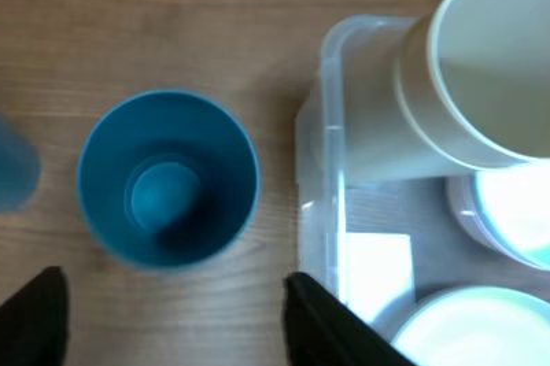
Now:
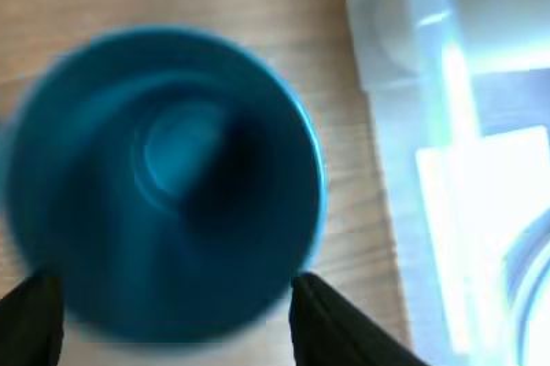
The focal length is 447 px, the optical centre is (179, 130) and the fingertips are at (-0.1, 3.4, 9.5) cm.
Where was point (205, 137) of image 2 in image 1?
[180, 189]
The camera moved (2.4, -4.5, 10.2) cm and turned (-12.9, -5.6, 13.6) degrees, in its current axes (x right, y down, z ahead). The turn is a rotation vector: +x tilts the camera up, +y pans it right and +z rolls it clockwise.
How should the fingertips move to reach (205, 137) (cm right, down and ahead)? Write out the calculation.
Match in image 1: (180, 189)
Lens distortion: small
Without the rotation = (180, 189) rotated by (12.9, 5.6, -13.6) degrees = (225, 82)
Parallax in y = 82 − 137 = -55 px
Pixels from centre = 82 − 130 = -48 px
Depth = (focal length × move down − pixels from centre × move ahead) ÷ parallax = (447 × (-4.5) − (-48) × 10.2) ÷ (-55) = (-2011.5 − (-489.6)) ÷ (-55) = -1521.9 ÷ (-55) = 27.7 cm
Right of the camera = (x − centre x) × depth ÷ focal length = (205 − 179) × 27.7 ÷ 447 = 1.6 cm
Down from the camera = (y − centre y) × depth ÷ focal length = (137 − 130) × 27.7 ÷ 447 = 0.4 cm
From the fingertips = (right, down, depth) − fingertips = (1.6, 0.4, 27.7) − (-0.1, 3.4, 9.5) = (1.7, -3.0, 18.2) cm
Between the fingers? no
